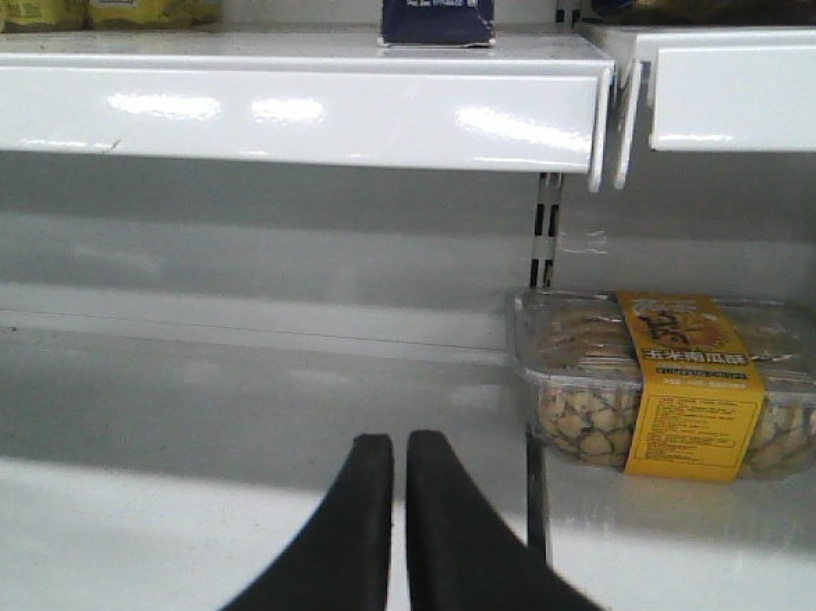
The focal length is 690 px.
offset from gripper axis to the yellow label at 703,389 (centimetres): right by 20, then down by 13
